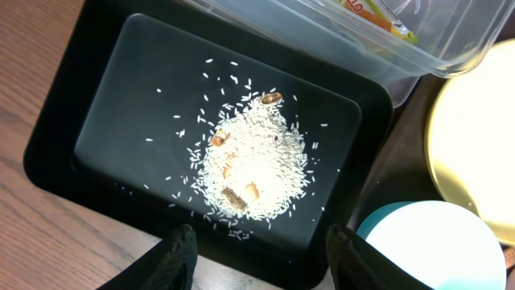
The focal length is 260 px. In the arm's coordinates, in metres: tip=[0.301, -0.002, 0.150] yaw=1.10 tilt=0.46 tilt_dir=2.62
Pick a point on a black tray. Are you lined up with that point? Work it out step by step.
Black tray: pixel (67, 173)
Going straight down, the gripper lands at: (254, 182)
Gap right in the image ≈ -0.180 m
Gap up in the image ≈ 0.007 m
Image right, in the arm's axes = (cos(yaw), sin(yaw)) = (cos(1.10), sin(1.10)) = (0.454, 0.891)
Image up, in the arm's axes = (-sin(yaw), cos(yaw)) = (-0.891, 0.454)
Move = gap right · image right + gap up · image up = -0.180 · (0.454, 0.891) + 0.007 · (-0.891, 0.454) = (-0.088, -0.157) m
Target = tip + move = (0.301, -0.002) + (-0.088, -0.157) = (0.213, -0.159) m
Distance to move = √((-0.088)² + (-0.157)²) = 0.180 m
Lined up (within 0.02 m)? 0.180 ≥ 0.02, so no
